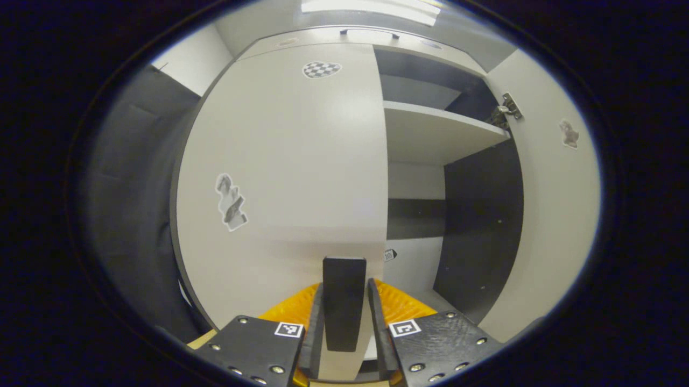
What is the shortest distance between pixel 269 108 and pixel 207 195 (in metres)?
0.130

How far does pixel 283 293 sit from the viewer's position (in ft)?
0.467

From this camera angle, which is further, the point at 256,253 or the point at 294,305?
the point at 256,253

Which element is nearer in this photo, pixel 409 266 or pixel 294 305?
pixel 294 305

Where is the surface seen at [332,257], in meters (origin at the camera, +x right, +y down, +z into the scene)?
(-0.007, 0.048, 0.111)

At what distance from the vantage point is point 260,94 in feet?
0.517

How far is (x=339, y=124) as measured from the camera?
153 mm

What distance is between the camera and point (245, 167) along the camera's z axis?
0.151 metres

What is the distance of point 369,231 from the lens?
14.5cm

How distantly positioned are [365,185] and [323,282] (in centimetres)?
9.7

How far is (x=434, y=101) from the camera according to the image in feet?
1.071

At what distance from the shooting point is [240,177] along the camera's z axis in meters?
0.150

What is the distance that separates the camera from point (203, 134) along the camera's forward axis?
154mm

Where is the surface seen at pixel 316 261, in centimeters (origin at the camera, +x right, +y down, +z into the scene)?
(-2.4, 6.6, 14.4)

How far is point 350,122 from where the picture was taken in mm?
153

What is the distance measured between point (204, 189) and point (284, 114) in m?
0.132

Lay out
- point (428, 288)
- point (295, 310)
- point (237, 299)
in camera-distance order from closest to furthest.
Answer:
1. point (295, 310)
2. point (237, 299)
3. point (428, 288)

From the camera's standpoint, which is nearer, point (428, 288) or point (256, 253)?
point (256, 253)

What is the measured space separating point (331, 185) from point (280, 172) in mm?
50

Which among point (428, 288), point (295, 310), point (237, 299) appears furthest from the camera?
point (428, 288)

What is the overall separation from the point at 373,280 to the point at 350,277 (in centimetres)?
3.3

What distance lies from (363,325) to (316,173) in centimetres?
17.4

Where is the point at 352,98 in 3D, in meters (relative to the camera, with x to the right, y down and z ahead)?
(0.010, -0.119, 0.155)
